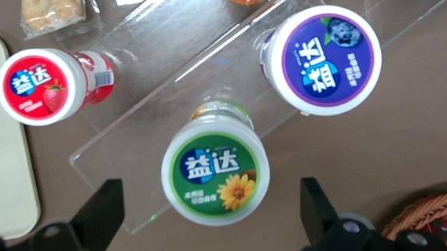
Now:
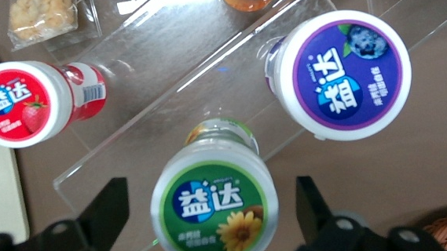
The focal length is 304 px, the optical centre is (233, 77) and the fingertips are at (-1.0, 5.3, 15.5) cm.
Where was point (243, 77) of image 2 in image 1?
[240, 64]
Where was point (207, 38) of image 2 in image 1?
[208, 29]
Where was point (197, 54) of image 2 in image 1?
[198, 44]
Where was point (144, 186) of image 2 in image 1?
[151, 160]
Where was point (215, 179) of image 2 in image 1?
[216, 147]
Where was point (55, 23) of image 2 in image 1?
[65, 14]
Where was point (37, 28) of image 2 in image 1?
[48, 19]
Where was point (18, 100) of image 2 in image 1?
[39, 83]
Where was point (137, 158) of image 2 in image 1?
[146, 136]
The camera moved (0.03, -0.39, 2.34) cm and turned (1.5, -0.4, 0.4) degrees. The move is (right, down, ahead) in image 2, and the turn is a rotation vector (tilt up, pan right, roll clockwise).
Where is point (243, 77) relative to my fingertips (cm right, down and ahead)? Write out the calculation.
Match in image 1: (240, 64)
Lens distortion: small
With the camera's turn undone = (240, 64) rotated by (-1.5, 0.4, -0.4) degrees = (242, 72)
Shift in y = 72 - 77 = -5 px, too small to triangulate
Estimated depth ≈ 21.1 cm
Right of the camera = (x - centre x) × depth / focal length = (243 - 233) × 21.1 / 304 = 0.7 cm
Down from the camera = (y - centre y) × depth / focal length = (77 - 77) × 21.1 / 304 = 0.0 cm
Offset = (right, down, depth) - fingertips = (0.7, 0.0, 21.1) - (-1.0, 5.3, 15.5) = (1.7, -5.3, 5.6) cm
Would the fingertips close on that exact spot? no
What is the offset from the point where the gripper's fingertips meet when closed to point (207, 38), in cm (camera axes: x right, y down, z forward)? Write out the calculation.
Match in image 1: (208, 29)
Lens distortion: small
With the camera's turn undone = (208, 29) rotated by (-1.5, 0.4, -0.4) degrees = (210, 37)
Shift in x = 210 - 207 = 3 px, too small to triangulate
Estimated depth ≈ 35.2 cm
Right of the camera = (x - centre x) × depth / focal length = (207 - 233) × 35.2 / 304 = -3.0 cm
Down from the camera = (y - centre y) × depth / focal length = (38 - 77) × 35.2 / 304 = -4.5 cm
Offset = (right, down, depth) - fingertips = (-3.0, -4.5, 35.2) - (-1.0, 5.3, 15.5) = (-2.0, -9.8, 19.7) cm
Would the fingertips close on that exact spot? no
